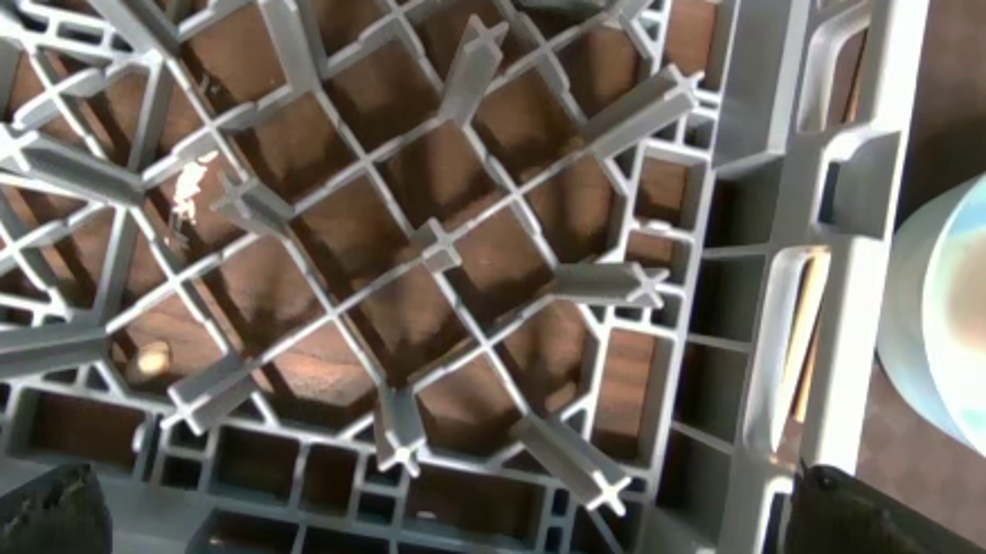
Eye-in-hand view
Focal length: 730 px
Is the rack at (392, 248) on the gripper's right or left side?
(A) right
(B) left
(B)
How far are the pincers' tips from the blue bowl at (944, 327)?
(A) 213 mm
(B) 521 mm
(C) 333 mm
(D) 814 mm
(A)
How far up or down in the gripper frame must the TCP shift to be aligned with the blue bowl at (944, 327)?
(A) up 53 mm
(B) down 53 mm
(B)
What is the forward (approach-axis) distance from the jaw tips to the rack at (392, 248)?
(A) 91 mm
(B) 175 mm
(B)
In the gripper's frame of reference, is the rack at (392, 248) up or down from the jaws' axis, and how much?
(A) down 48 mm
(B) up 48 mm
(A)
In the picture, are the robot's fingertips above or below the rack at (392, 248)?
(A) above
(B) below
(B)
